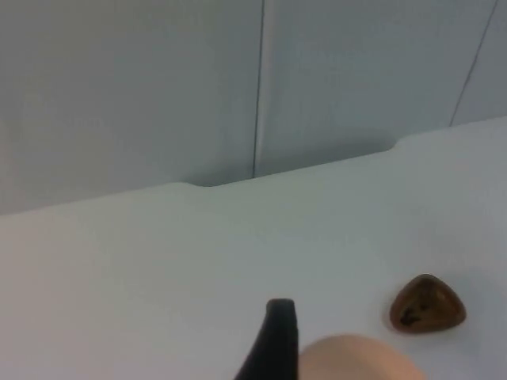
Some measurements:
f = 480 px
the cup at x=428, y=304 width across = 3.3 in
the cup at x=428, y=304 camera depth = 23.0 in
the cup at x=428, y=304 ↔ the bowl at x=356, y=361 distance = 5.7 in
